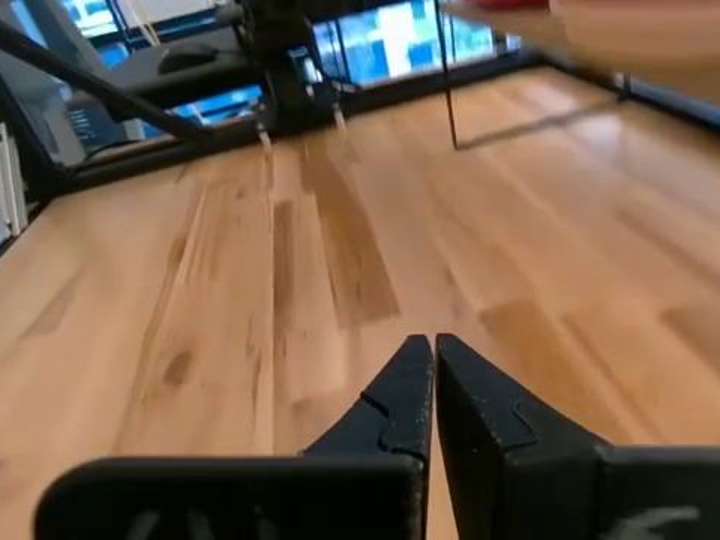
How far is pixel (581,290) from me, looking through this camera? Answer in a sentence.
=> Along the camera's viewing axis, pixel (581,290) is 29.9 cm out.
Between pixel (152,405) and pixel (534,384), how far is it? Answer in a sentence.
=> As the crow flies, pixel (534,384) to pixel (152,405) is 22.8 cm.
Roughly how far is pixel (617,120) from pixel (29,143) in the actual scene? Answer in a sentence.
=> distance from pixel (617,120) to pixel (29,143) is roughly 72.8 cm
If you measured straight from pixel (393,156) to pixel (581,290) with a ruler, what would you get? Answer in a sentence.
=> The straight-line distance between pixel (393,156) and pixel (581,290) is 30.4 cm.
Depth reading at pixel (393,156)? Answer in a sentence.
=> From the viewpoint of this photo, pixel (393,156) is 54.8 cm away.
